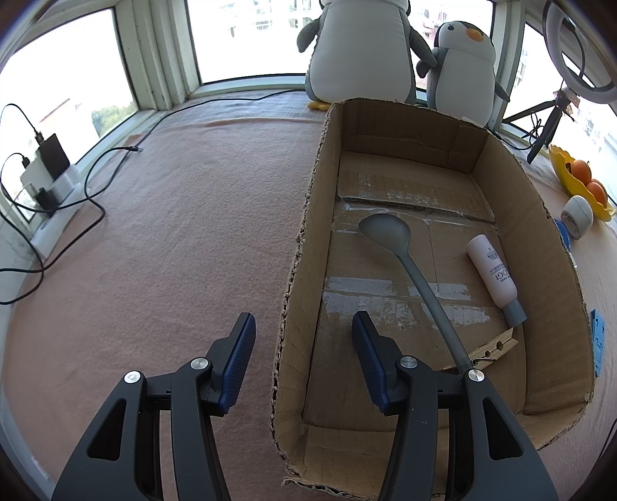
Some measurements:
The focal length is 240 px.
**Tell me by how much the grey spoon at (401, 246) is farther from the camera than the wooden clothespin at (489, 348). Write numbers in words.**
Fifty-five millimetres

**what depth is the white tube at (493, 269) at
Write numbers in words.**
One hundred twenty-two millimetres

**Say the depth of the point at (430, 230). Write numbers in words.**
One hundred sixty-four millimetres

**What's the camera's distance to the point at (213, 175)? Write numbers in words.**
Two hundred twenty-one millimetres

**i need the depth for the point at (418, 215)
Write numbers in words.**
One hundred seventy-three millimetres

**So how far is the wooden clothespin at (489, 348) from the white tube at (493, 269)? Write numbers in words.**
Fifty-four millimetres

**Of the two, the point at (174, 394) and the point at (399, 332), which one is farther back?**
The point at (399, 332)

